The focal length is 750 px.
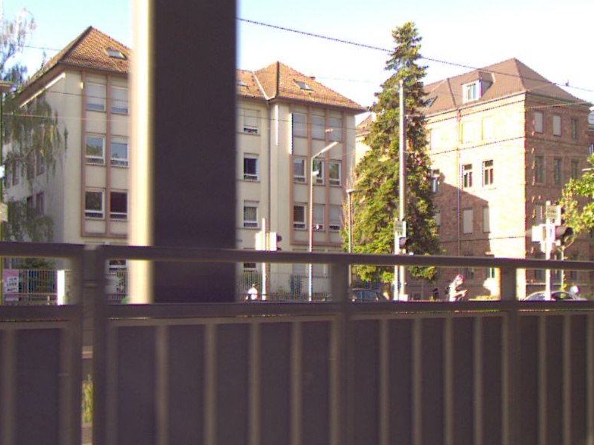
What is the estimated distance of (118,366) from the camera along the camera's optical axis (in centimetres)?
1123

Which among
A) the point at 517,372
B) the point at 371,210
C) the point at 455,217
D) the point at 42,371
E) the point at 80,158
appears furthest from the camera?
the point at 455,217

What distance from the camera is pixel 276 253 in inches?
75.5

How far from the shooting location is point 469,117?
66.9 meters

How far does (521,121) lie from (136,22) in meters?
64.1

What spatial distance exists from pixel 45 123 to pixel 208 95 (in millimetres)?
38976

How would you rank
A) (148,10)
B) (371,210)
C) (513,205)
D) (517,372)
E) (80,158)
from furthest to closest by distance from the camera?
(513,205), (371,210), (80,158), (517,372), (148,10)

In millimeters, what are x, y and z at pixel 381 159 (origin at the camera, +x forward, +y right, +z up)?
(49257, 5327, 3849)

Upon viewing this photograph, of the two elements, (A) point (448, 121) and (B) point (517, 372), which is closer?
(B) point (517, 372)

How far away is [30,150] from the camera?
4027 cm

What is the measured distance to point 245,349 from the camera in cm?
187

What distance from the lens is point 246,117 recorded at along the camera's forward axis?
54.0 m

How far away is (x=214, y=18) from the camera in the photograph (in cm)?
190

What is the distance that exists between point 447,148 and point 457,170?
2186mm

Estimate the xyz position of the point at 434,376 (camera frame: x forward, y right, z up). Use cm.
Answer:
(222, 40, -43)

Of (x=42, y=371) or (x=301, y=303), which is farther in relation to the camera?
(x=42, y=371)

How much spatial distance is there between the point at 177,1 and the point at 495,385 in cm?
144

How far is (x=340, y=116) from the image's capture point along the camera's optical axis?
188ft

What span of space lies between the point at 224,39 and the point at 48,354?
9458mm

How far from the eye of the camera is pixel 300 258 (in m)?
1.95

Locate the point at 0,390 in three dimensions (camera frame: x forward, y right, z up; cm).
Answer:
(890, -371, -200)

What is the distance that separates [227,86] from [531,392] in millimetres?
1393

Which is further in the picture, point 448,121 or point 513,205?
point 448,121
